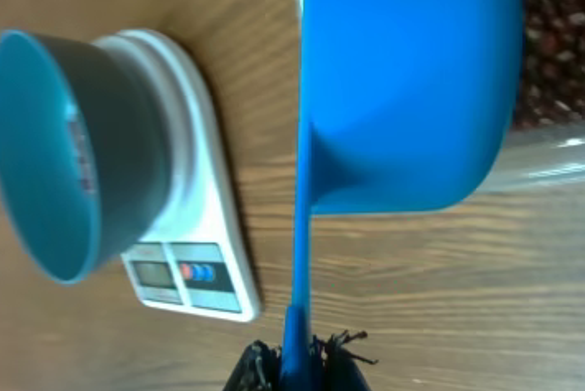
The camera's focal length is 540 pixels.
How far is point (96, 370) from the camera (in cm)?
61.2
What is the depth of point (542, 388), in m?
0.257
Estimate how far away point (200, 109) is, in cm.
35.6
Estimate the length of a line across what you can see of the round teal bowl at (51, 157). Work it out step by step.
Actual size ≈ 13.5 cm
Opposite edges: (45, 36), (110, 256)
Size in pixels = √((110 − 45)² + (256 − 36)²) = 229 px
